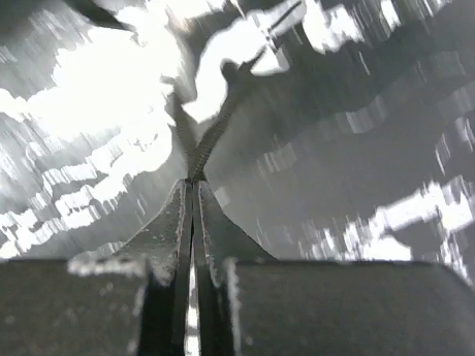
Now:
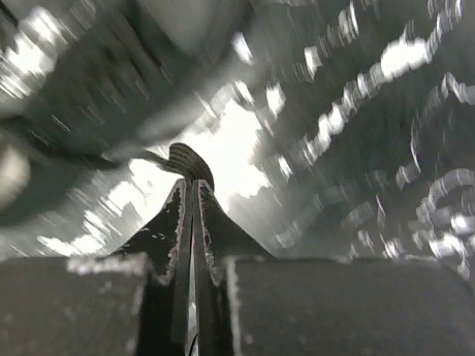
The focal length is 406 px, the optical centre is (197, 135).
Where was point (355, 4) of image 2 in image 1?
out of view
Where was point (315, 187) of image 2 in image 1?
[419, 34]
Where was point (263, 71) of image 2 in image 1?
out of view
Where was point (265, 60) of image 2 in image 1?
out of view
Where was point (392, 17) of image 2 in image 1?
out of view
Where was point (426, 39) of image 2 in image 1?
out of view
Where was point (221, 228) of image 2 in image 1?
on the gripper
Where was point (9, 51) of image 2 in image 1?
out of view
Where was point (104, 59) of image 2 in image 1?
out of view
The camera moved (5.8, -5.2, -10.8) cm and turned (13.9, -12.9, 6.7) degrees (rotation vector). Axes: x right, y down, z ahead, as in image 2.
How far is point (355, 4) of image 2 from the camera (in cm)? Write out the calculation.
Same point in image 1: out of view, so can't triangulate
Estimated depth ≈ 25.1 cm
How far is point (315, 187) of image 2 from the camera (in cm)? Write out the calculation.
Same point in image 1: (419, 34)
Lens distortion: small
With the camera's turn undone = (419, 34) rotated by (-13.9, 12.9, -6.7) degrees = (534, 93)
Disparity in x = 534 - 315 = 219 px
Pixels from centre = 534 - 197 = 337 px
Depth = (focal length * move right - pixels from centre * move ahead) / disparity = (406 * 5.8 - 337 * (-10.8)) / 219 = (2354.8 - (-3639.6)) / 219 = 5994.4 / 219 = 27.4 cm
